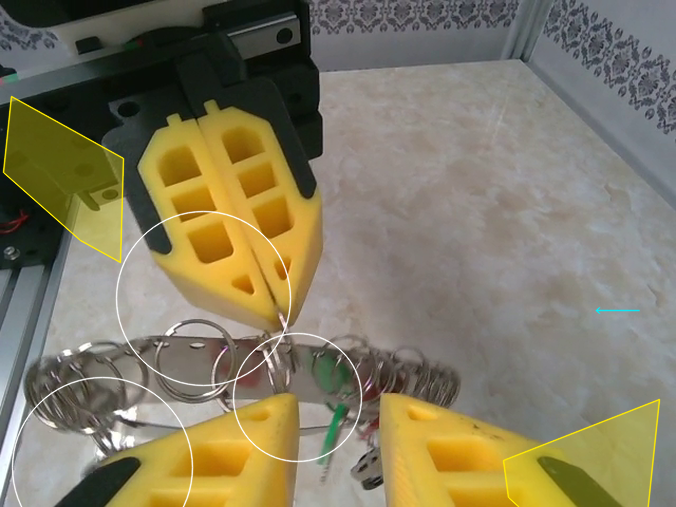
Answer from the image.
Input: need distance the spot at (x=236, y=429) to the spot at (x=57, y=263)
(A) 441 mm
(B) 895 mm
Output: A
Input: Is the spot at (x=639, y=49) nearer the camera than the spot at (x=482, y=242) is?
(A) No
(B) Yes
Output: A
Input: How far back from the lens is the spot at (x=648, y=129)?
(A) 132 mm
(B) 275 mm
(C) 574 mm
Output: C
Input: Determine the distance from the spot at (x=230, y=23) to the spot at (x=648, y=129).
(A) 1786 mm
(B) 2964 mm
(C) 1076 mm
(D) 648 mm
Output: D
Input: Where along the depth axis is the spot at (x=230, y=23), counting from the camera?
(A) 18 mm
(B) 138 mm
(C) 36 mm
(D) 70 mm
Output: B
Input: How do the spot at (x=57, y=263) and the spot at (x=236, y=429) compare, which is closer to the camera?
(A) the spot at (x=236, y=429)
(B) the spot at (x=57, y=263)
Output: A
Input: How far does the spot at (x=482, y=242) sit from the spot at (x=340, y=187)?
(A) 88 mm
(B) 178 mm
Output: B
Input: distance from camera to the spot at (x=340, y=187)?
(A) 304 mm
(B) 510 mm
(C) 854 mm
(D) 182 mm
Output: B
